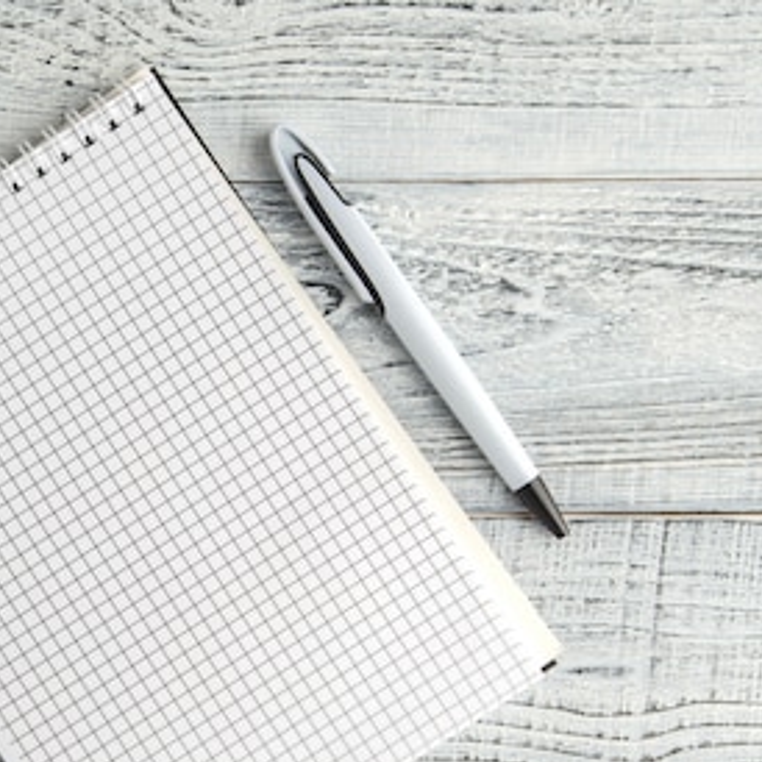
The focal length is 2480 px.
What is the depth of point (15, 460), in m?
0.72
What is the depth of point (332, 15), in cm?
72.9
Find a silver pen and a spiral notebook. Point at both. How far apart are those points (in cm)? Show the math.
Silver pen: at (410, 321), depth ≈ 71.9 cm
Spiral notebook: at (143, 507), depth ≈ 72.3 cm
Offset across the image ≈ 9.4 cm
Depth offset = 72.3 - 71.9 = 0.4 cm
Straight-line distance = √(offset across the image² + depth offset²) = √(9.4² + 0.4²) = 9.4 cm
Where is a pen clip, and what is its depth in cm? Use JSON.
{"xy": [315, 207], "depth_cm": 72.1}
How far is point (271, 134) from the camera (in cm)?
72.8
